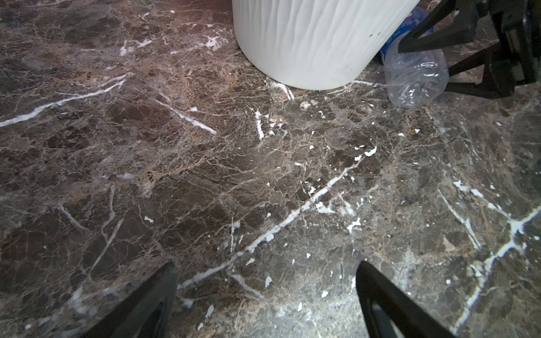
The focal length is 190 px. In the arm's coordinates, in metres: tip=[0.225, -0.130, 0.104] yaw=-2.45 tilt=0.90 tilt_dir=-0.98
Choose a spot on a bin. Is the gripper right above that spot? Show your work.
Bin: pixel (307, 44)
Going straight down, the gripper lands at: (250, 264)
Gap right in the image ~ 0.049 m
Gap up in the image ~ 0.194 m
Image right, in the arm's axes = (cos(yaw), sin(yaw)) = (cos(-2.45), sin(-2.45)) = (-0.770, -0.638)
Image up, in the arm's axes = (-sin(yaw), cos(yaw)) = (0.638, -0.770)
Move = gap right * image right + gap up * image up = 0.049 * (-0.770, -0.638) + 0.194 * (0.638, -0.770) = (0.086, -0.181) m
New position = tip + move = (0.225, -0.130) + (0.086, -0.181) = (0.311, -0.311) m
Distance to move = sqrt(0.086**2 + (-0.181)**2) = 0.200 m
Lined up (within 0.02 m)? 0.200 >= 0.02, so no
